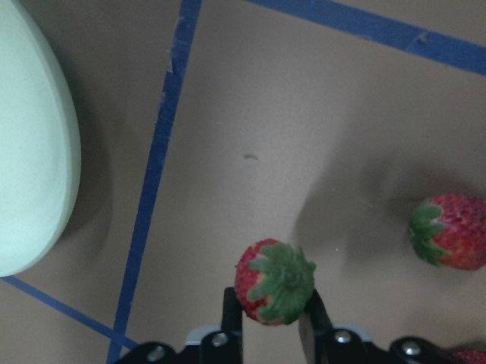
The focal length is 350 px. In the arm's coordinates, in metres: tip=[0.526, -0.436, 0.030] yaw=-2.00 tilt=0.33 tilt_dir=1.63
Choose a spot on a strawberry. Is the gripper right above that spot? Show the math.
Strawberry: at (274, 280)
Spot straight below the gripper: (285, 274)
Gap right in the image ≈ 0.006 m (as if seen from straight overhead; perspective puts the point's pixel left of the landing spot)
Gap up in the image ≈ 0.027 m
Image right, in the arm's axes = (cos(yaw), sin(yaw)) = (cos(-2.00), sin(-2.00)) = (-0.416, -0.909)
Image up, in the arm's axes = (-sin(yaw), cos(yaw)) = (0.909, -0.416)
Move = gap right × image right + gap up × image up = 0.006 × (-0.416, -0.909) + 0.027 × (0.909, -0.416) = (0.022, -0.017) m
Target = tip + move = (0.526, -0.436) + (0.022, -0.017) = (0.548, -0.453) m
Length of the move = √(0.022² + (-0.017)²) = 0.028 m
Lined up (within 0.02 m)? 0.028 ≥ 0.02, so no
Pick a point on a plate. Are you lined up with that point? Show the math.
Plate: at (39, 132)
Spot straight below the gripper: (285, 274)
Gap right in the image ≈ -0.140 m
Gap up in the image ≈ 0.078 m
Image right, in the arm's axes = (cos(yaw), sin(yaw)) = (cos(-2.00), sin(-2.00)) = (-0.416, -0.909)
Image up, in the arm's axes = (-sin(yaw), cos(yaw)) = (0.909, -0.416)
Move = gap right × image right + gap up × image up = -0.140 × (-0.416, -0.909) + 0.078 × (0.909, -0.416) = (0.129, 0.095) m
Target = tip + move = (0.526, -0.436) + (0.129, 0.095) = (0.655, -0.341) m
Length of the move = √(0.129² + 0.095²) = 0.160 m
Lined up (within 0.02 m)? 0.160 ≥ 0.02, so no
